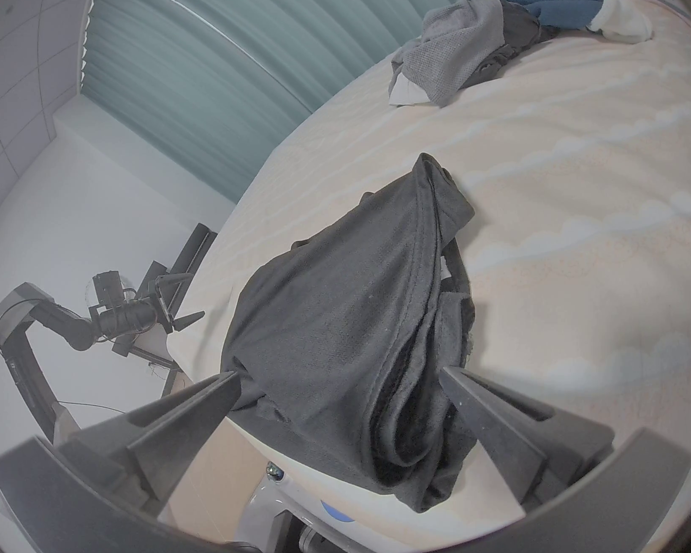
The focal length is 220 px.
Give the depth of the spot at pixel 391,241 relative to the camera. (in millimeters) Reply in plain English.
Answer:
The depth of the spot at pixel 391,241 is 158 millimeters.
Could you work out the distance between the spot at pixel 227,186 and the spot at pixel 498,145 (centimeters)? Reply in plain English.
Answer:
The spot at pixel 227,186 and the spot at pixel 498,145 are 272.7 centimeters apart.
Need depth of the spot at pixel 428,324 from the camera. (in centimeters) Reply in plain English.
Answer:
Looking through the camera, the spot at pixel 428,324 is about 11.7 centimeters away.
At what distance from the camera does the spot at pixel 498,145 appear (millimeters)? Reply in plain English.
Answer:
The camera sees the spot at pixel 498,145 at a depth of 152 millimeters.
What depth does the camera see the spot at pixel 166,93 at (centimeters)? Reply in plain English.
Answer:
The camera is separated from the spot at pixel 166,93 by 118.8 centimeters.
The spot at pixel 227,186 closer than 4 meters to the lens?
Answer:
yes
